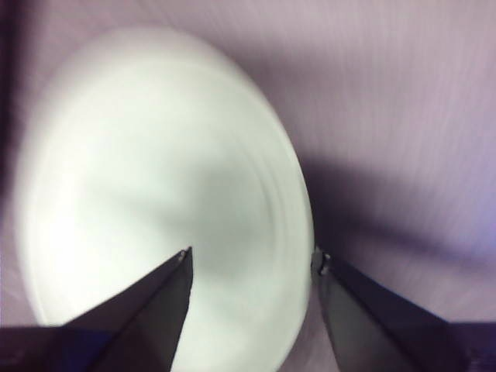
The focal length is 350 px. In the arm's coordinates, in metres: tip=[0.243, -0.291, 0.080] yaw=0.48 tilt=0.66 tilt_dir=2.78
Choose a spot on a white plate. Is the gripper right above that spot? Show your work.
White plate: at (157, 154)
Where the gripper would land: (310, 257)
Gap right in the picture ≈ -0.091 m
Gap up in the picture ≈ 0.060 m
Picture right, in the arm's axes = (cos(yaw), sin(yaw)) = (cos(0.48), sin(0.48)) = (0.887, 0.462)
Picture up, in the arm's axes = (-sin(yaw), cos(yaw)) = (-0.462, 0.887)
Move = gap right × picture right + gap up × picture up = -0.091 × (0.887, 0.462) + 0.060 × (-0.462, 0.887) = (-0.108, 0.011) m
Target = tip + move = (0.243, -0.291) + (-0.108, 0.011) = (0.135, -0.280) m
Distance to move = √((-0.108)² + 0.011²) = 0.109 m
Lined up (within 0.02 m)? 0.109 ≥ 0.02, so no
